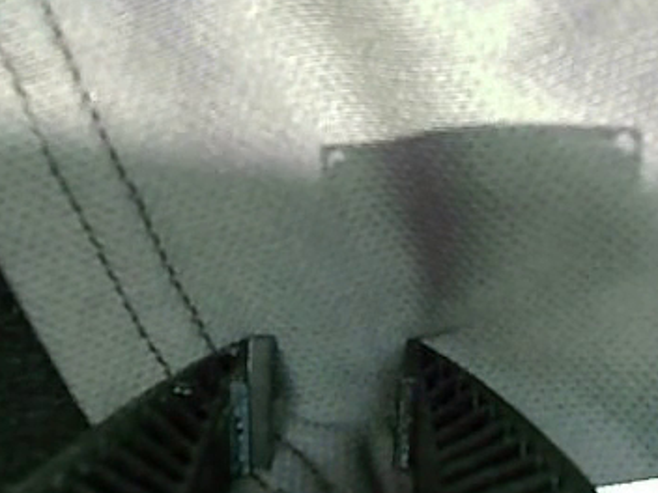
The range from the camera to point 561,94 is 5 in.
The distance between the lens and point 354,32 is 5 in.
As far as I can tell, point 595,297 is 5 in from the camera.
In camera coordinates, point 434,295 has a depth of 5 in.
Point 561,94 and point 501,264 are 1 in apart.
The distance between the lens and point 501,264 is 5 in.
The z-distance from the camera to point 522,170 is 5 in.
Point 455,84 has a depth from the camera of 5 in.
